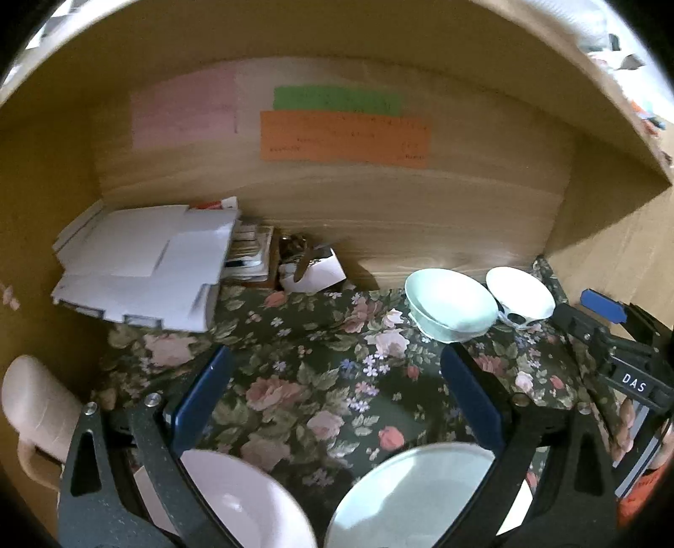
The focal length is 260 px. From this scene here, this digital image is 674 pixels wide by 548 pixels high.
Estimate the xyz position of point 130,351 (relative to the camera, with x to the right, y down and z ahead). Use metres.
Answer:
(-0.226, 0.088, 0.206)

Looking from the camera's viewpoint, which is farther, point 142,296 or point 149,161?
point 149,161

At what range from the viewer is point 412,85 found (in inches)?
9.27

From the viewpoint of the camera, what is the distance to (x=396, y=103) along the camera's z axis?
0.249 meters

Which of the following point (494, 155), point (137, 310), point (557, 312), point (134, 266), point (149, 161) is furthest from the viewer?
point (557, 312)

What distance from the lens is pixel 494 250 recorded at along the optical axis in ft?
1.308

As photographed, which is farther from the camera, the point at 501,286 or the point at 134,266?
the point at 501,286

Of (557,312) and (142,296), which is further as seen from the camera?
(557,312)

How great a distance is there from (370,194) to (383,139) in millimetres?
74

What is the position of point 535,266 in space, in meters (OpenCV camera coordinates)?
(0.408, -0.011, 0.418)

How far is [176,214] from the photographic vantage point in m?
0.246

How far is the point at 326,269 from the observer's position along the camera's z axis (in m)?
0.295

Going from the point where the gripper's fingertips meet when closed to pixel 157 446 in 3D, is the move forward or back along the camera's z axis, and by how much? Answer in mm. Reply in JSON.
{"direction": "back", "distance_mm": 86}

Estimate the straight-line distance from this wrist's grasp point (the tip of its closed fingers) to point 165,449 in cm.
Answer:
9.8

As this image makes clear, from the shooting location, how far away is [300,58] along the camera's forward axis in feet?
0.682

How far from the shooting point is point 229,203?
0.302m

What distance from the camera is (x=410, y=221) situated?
0.351 m

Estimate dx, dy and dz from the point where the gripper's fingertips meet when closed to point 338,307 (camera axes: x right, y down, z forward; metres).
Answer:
(0.002, 0.006, 0.170)

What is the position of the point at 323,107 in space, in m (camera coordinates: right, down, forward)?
(-0.015, -0.184, 0.248)

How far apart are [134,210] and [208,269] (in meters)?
0.177

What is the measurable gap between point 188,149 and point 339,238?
23.5 centimetres

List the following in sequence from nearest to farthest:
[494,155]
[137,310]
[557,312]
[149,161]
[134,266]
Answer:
[137,310], [134,266], [149,161], [494,155], [557,312]

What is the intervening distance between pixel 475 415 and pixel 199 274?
21.1 centimetres

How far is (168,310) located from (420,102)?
0.335 meters

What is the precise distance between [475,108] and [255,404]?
44.4 centimetres

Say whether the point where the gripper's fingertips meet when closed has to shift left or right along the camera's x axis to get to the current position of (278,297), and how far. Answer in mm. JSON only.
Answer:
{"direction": "left", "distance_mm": 57}

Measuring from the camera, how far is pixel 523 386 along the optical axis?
0.261 m
